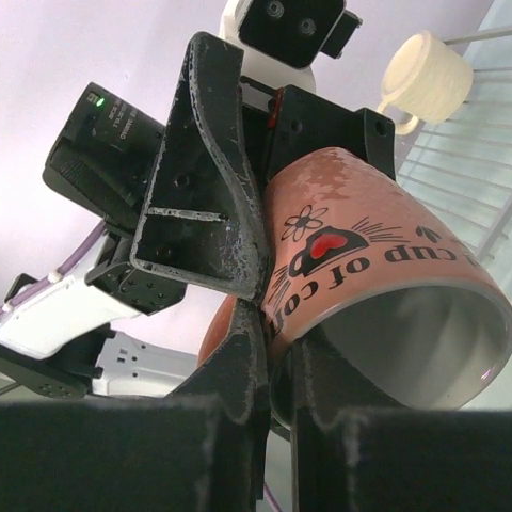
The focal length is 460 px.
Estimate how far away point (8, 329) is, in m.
0.430
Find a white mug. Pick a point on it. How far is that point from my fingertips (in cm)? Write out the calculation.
Where the fingertips would meet: at (282, 308), depth ≈ 14.9 cm
White mug: at (426, 84), depth ≈ 58.4 cm
Forward = object depth − fingertip depth = 58.4 − 14.9 = 43.5 cm
Right of the fingertips ≈ 17.8 cm
Down from the fingertips ≈ -23.6 cm
Straight-line distance = √(forward² + right² + down²) = √(43.5² + 17.8² + (-23.6)²) = 52.6 cm
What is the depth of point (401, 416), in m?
0.034
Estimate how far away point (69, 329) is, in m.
0.410
